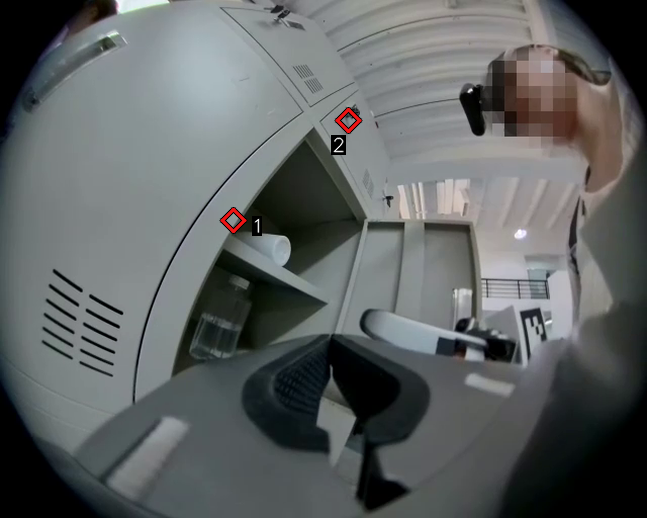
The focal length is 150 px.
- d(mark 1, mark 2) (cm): 37.6
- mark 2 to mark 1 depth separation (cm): 16.9
